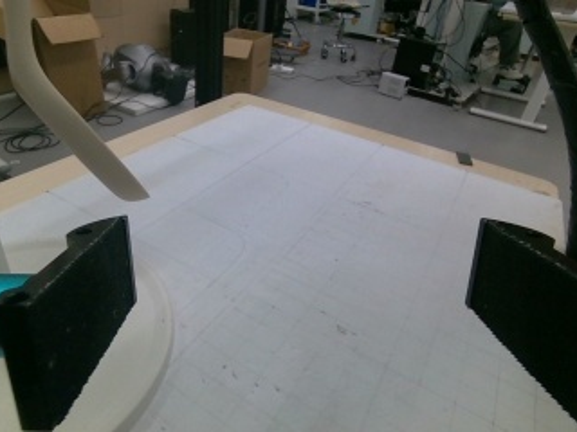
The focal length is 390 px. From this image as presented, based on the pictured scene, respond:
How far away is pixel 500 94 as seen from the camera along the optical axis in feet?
10.76

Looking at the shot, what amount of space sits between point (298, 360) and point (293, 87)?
9.383 ft

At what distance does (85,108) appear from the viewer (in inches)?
81.98

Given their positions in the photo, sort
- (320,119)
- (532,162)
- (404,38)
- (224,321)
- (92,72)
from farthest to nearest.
(404,38) → (532,162) → (92,72) → (320,119) → (224,321)

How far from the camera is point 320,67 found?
3436 millimetres

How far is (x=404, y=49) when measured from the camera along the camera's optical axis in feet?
9.54

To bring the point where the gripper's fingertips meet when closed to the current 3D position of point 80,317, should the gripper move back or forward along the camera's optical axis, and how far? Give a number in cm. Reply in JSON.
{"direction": "back", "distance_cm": 4.5}

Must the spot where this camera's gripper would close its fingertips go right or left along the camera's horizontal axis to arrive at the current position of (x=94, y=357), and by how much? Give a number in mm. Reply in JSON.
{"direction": "left", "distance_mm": 39}

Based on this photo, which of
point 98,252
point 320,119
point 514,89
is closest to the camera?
point 98,252

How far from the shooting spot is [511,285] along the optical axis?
0.08m

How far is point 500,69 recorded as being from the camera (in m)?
3.42

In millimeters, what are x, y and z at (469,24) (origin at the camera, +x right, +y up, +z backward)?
(1324, 1412, -2954)

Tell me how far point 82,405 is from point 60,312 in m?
0.20

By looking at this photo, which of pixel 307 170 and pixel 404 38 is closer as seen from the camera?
pixel 307 170

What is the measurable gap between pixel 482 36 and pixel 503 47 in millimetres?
246

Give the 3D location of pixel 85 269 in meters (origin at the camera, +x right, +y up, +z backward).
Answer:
(-0.038, -0.010, -0.071)

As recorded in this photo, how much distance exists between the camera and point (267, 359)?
279 millimetres

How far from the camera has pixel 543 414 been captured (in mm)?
275

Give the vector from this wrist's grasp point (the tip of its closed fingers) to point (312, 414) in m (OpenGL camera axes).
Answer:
(0.013, -0.120, -0.137)

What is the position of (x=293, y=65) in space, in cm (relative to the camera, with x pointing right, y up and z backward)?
(3.2, 129.2, -336.3)

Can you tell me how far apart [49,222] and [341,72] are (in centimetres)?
330.4

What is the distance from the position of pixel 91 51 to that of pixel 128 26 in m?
0.90

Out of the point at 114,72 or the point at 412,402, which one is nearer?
the point at 412,402

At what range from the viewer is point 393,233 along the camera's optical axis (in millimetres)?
430

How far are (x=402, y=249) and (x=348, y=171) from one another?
0.16m

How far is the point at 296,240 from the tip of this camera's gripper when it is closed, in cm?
28.4

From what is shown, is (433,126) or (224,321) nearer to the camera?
(224,321)
